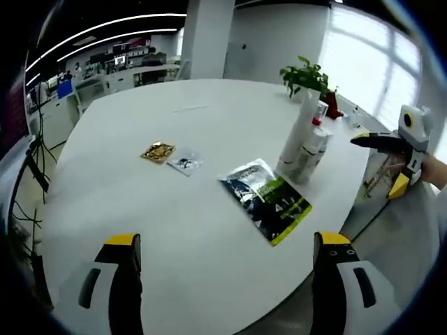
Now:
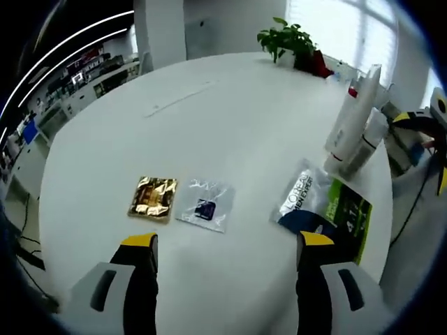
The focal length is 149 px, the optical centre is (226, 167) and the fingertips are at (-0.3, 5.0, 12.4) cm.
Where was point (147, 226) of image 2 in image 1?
[149, 163]
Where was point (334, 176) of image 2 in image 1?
[280, 175]
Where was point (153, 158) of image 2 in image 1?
[167, 134]
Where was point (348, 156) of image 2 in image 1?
[291, 160]
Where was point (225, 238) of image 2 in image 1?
[187, 178]
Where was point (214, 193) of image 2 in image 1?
[192, 157]
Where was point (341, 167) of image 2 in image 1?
[287, 169]
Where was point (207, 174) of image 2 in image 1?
[193, 148]
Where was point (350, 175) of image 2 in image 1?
[296, 178]
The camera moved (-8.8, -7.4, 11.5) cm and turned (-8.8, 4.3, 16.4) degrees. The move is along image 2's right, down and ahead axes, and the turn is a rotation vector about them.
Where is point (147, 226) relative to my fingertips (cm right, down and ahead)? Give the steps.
Same point in image 1: (149, 163)
Lens distortion: too large to triangulate
Depth by eye ≈ 15.3 cm
Right of the camera ≈ -9.7 cm
Down from the camera ≈ 7.3 cm
From the fingertips = (right, down, depth) − fingertips = (-9.7, 7.3, 15.3) − (-0.3, 5.0, 12.4) = (-9.4, 2.3, 2.9) cm
If I closed now, would that point be between the fingertips? no
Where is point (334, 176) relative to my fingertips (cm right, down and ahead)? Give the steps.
Same point in image 1: (280, 175)
Lens distortion: too large to triangulate
Depth by eye ≈ 19.7 cm
Right of the camera ≈ 17.7 cm
Down from the camera ≈ 1.6 cm
From the fingertips = (right, down, depth) − fingertips = (17.7, 1.6, 19.7) − (-0.3, 5.0, 12.4) = (18.0, -3.4, 7.3) cm
If I closed now, would that point be between the fingertips? no
